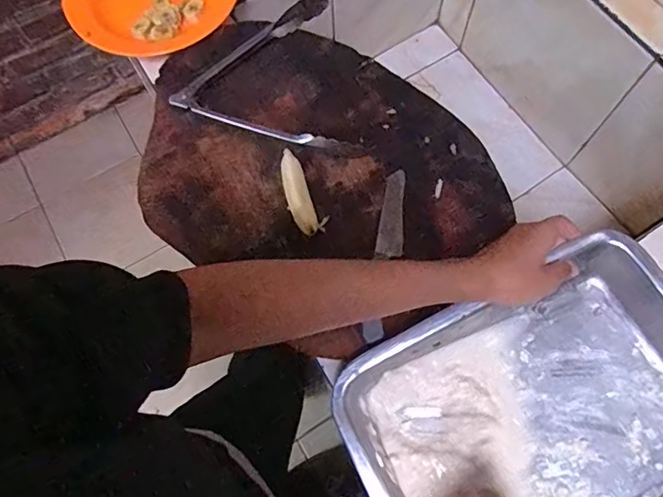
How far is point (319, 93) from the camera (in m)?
0.528
